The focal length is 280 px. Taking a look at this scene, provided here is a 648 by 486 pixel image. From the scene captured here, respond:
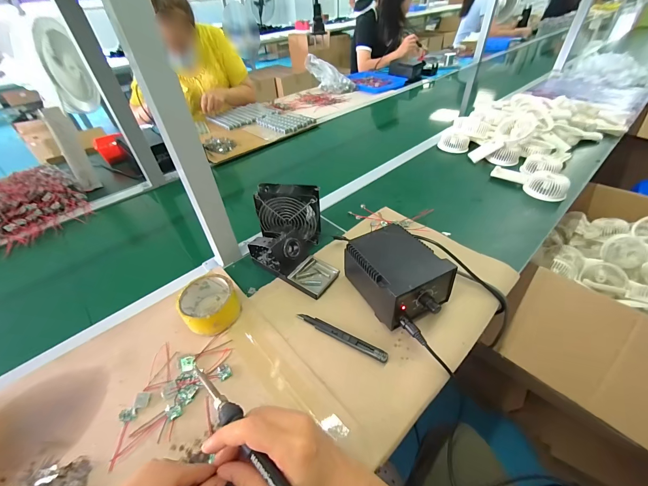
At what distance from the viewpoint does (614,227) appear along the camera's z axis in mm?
831

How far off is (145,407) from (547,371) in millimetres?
725

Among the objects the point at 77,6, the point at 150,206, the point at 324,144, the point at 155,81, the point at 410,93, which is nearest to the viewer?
the point at 155,81

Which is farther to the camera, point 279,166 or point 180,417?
point 279,166

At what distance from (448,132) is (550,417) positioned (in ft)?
2.93

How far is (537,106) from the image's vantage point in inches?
37.51

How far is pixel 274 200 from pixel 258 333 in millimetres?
243

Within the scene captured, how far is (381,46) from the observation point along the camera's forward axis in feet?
6.23

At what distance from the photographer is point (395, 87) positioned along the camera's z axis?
147.9 cm

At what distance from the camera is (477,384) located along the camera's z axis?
0.95 m

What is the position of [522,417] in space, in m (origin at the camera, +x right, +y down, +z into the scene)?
(0.613, 0.540, 0.862)

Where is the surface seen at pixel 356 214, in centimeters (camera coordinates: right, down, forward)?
(7.6, -6.7, 65.5)

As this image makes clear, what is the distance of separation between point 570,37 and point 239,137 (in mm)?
1868

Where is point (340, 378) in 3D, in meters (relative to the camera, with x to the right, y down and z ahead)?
(0.022, 0.186, 0.382)

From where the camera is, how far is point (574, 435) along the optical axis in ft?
2.45

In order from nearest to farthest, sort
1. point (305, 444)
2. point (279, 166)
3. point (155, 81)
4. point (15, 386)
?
point (305, 444) → point (155, 81) → point (15, 386) → point (279, 166)

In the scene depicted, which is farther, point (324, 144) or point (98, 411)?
point (324, 144)

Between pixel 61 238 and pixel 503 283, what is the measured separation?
0.98 metres

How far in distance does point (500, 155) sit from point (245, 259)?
2.545ft

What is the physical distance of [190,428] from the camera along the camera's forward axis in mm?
344

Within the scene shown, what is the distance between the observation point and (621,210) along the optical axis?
2.845ft

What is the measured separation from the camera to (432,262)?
424mm
